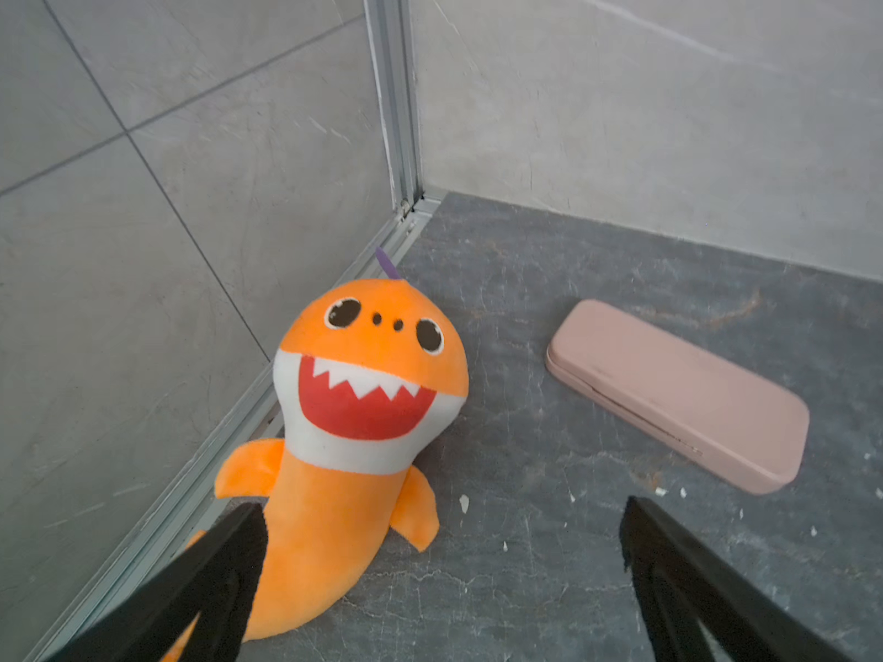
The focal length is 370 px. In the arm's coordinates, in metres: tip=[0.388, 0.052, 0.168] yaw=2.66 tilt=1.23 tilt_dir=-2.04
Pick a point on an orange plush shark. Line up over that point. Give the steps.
Orange plush shark: pixel (368, 373)
Spot straight below the gripper: (450, 618)
Gap right in the image ≈ -0.042 m
Gap up in the image ≈ 0.089 m
Image right, in the arm's axes = (cos(yaw), sin(yaw)) = (cos(2.66), sin(2.66)) = (-0.886, 0.463)
Image up, in the arm's axes = (-sin(yaw), cos(yaw)) = (-0.463, -0.886)
Move = gap right * image right + gap up * image up = -0.042 * (-0.886, 0.463) + 0.089 * (-0.463, -0.886) = (-0.004, -0.098) m
New position = tip + move = (0.388, 0.052) + (-0.004, -0.098) = (0.384, -0.046) m
Length of the move = sqrt((-0.004)^2 + (-0.098)^2) = 0.098 m
Lined up before the move (within 0.02 m)? 0.098 >= 0.02, so no
